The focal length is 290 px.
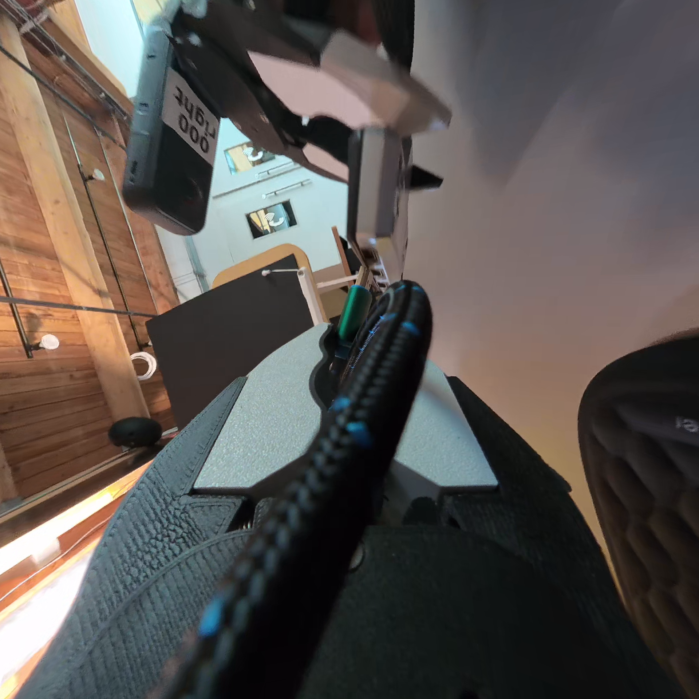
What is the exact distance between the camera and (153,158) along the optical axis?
0.155 meters

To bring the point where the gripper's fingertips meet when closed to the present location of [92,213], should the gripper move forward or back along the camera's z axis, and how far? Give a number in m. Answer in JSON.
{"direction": "forward", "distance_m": 3.477}

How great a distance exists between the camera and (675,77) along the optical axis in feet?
0.231

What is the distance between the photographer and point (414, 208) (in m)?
0.292

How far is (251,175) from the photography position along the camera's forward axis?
481.1 cm

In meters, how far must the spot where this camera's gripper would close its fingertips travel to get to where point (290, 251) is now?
0.492

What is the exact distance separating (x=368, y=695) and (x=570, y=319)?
0.471 feet

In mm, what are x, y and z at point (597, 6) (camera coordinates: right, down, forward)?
(69, -95, 82)

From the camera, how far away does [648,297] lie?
0.303ft

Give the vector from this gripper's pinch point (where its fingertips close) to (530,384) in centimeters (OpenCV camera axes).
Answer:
(11.1, 3.1, 3.5)

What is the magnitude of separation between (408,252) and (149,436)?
3.133 m

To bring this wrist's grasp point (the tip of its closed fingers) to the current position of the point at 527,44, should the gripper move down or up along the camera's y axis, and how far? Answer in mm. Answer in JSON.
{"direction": "up", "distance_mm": 102}

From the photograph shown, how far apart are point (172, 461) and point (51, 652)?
0.104 feet

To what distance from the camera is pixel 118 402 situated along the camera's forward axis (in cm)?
302.0

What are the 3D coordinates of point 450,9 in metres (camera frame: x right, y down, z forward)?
(0.050, -0.168, 0.145)

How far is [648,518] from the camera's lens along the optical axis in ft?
0.307

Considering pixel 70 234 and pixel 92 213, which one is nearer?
pixel 70 234

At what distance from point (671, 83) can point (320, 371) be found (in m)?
0.116

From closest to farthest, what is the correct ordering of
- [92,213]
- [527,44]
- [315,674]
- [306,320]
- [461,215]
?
[315,674]
[527,44]
[461,215]
[306,320]
[92,213]

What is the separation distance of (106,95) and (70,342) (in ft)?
11.877

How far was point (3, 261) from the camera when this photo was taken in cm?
249.6

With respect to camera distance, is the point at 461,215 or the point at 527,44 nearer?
the point at 527,44

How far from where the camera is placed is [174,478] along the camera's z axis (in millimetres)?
65

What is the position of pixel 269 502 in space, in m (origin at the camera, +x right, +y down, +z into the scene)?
(-0.017, 0.032, 0.061)

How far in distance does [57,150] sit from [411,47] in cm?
460.3

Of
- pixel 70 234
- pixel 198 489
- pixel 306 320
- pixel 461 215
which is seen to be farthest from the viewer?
pixel 70 234

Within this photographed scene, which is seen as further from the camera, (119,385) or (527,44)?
(119,385)
